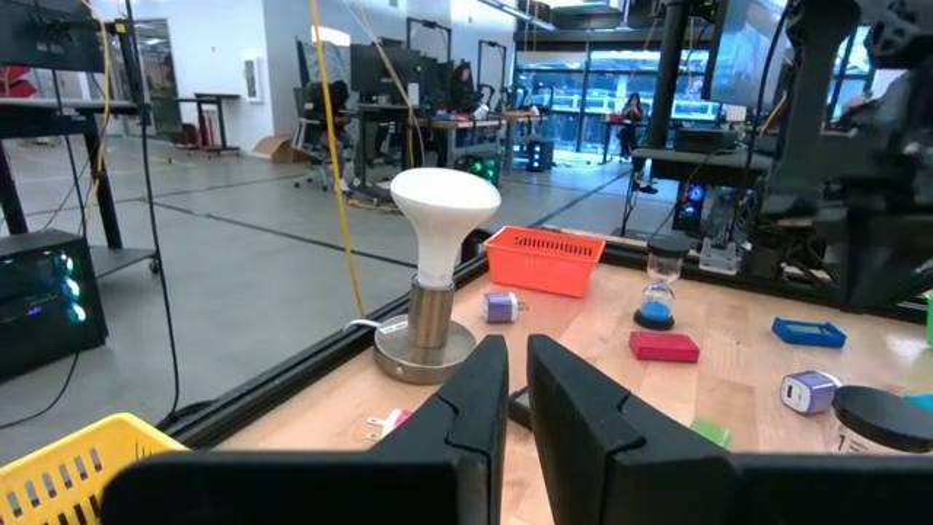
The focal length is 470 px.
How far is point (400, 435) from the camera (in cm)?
6.2
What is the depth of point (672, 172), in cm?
110.5
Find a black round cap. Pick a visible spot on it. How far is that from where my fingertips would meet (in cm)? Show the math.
Where the fingertips would meet: pixel (514, 351), depth ≈ 11.0 cm
Black round cap: pixel (665, 247), depth ≈ 52.3 cm
Forward = object depth − fingertip depth = 52.3 − 11.0 = 41.3 cm
Right of the fingertips ≈ 20.7 cm
Down from the fingertips ≈ -4.3 cm
Straight-line distance = √(forward² + right² + down²) = √(41.3² + 20.7² + (-4.3)²) = 46.4 cm
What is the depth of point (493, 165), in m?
4.505
